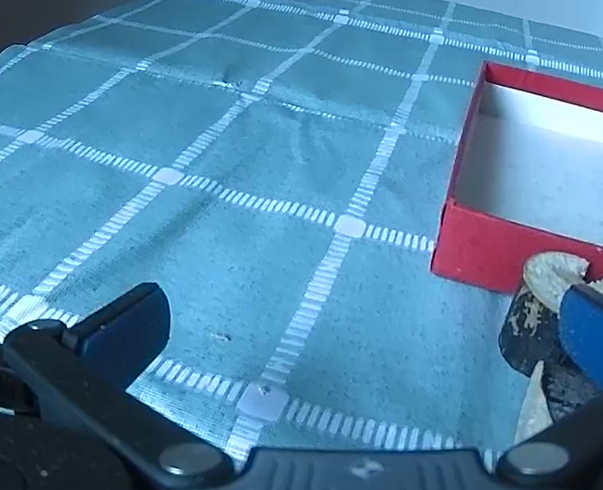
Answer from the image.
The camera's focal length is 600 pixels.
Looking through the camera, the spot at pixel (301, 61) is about 423mm away.
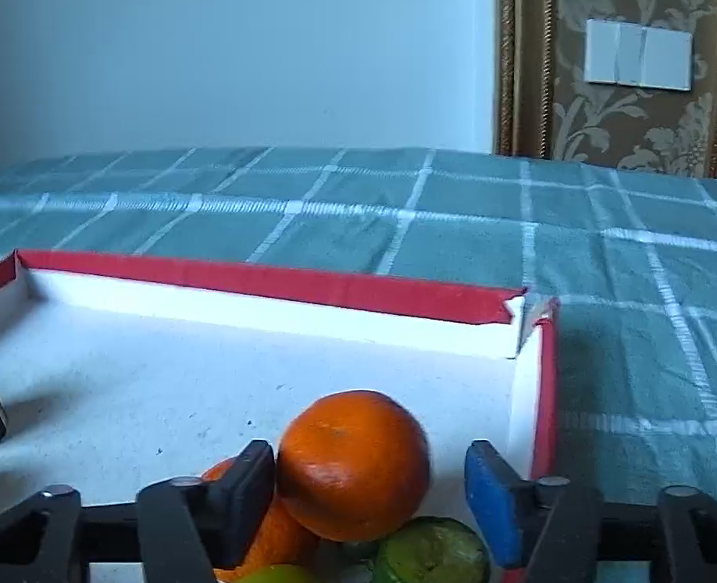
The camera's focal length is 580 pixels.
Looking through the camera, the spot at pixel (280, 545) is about 161mm away.
